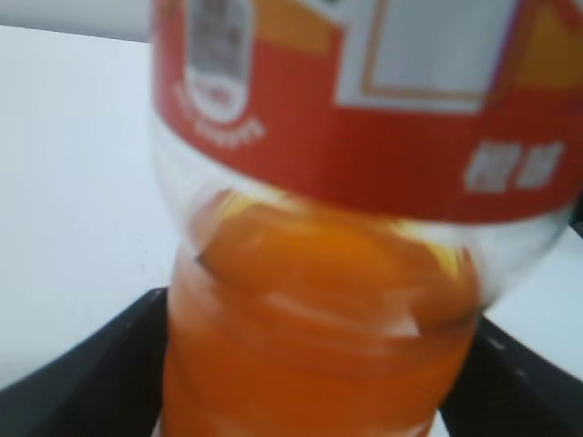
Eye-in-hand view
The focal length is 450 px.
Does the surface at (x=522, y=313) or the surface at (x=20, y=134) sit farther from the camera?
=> Between the surface at (x=20, y=134) and the surface at (x=522, y=313), the one that lies farther from the camera is the surface at (x=20, y=134).
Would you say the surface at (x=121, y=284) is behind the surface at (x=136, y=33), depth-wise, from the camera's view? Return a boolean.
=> false
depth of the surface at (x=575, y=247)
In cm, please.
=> The surface at (x=575, y=247) sits 25.2 centimeters from the camera.
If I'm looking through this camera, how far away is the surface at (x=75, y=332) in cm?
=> The surface at (x=75, y=332) appears at a camera distance of 16.0 centimeters.
